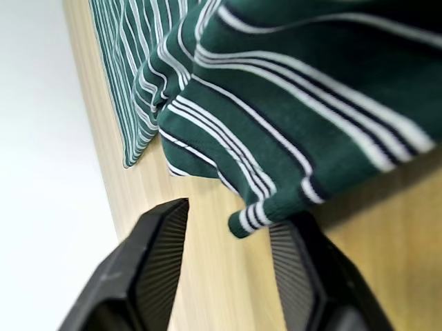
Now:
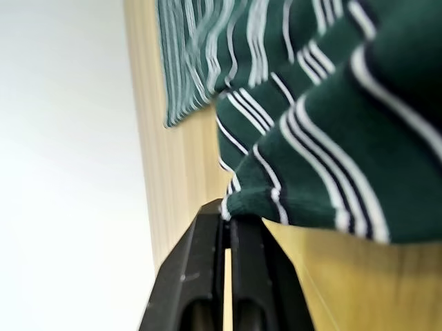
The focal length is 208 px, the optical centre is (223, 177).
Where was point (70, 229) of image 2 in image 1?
[24, 292]
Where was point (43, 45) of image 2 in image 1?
out of view
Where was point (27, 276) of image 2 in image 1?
out of view
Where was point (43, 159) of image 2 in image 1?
out of view
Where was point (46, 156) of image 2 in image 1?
out of view
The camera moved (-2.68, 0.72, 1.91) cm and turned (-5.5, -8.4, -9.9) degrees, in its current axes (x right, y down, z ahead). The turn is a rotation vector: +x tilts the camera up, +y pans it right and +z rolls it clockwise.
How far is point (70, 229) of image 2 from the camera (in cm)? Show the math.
In image 1: (24, 292)
Lens distortion: small
Without the rotation = (24, 292) rotated by (5.5, 8.4, 9.9) degrees = (69, 228)
Shift in x = 69 − 70 = -1 px, too small to triangulate
Estimated depth ≈ 61.5 cm
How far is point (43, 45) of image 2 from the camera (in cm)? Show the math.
In image 1: out of view, so can't triangulate
Estimated depth ≈ 53.7 cm
